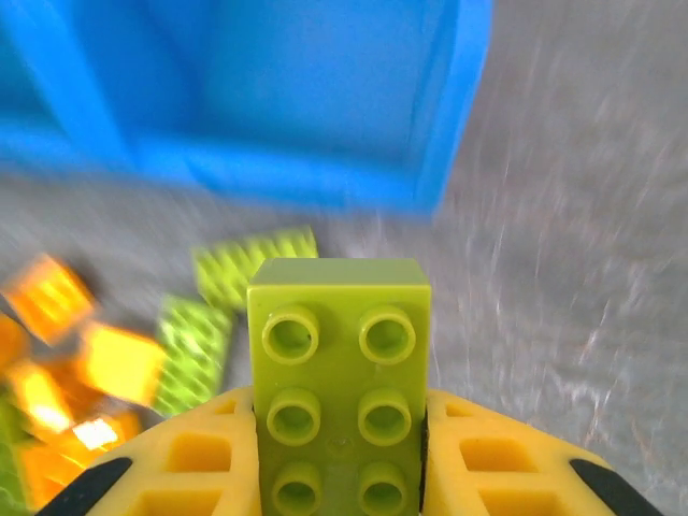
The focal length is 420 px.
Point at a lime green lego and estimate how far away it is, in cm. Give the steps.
Location: (340, 327)
Edges: (254, 387), (426, 387)
Apparent size = 426 - 254 = 172 px
Physical size ≈ 3.1 cm
Distance = focal length · physical size / apparent size = 420 · 3.1 / 172 = 7.6 cm
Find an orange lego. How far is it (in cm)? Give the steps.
Location: (48, 296)
Edges: (22, 320), (75, 275)
Apparent size = √((75 - 22)² + (320 - 275)²) = 70 px
Physical size ≈ 3.6 cm
Distance = focal length · physical size / apparent size = 420 · 3.6 / 70 = 21.6 cm
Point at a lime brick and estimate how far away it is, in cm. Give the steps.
Location: (195, 330)
Edges: (167, 355), (223, 364)
Apparent size = √((223 - 167)² + (364 - 355)²) = 57 px
Physical size ≈ 2.9 cm
Distance = focal length · physical size / apparent size = 420 · 2.9 / 57 = 21.4 cm
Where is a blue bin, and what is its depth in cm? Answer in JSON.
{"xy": [304, 102], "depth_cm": 24.7}
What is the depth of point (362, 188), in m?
0.186
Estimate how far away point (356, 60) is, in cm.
24.9
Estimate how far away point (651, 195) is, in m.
0.240
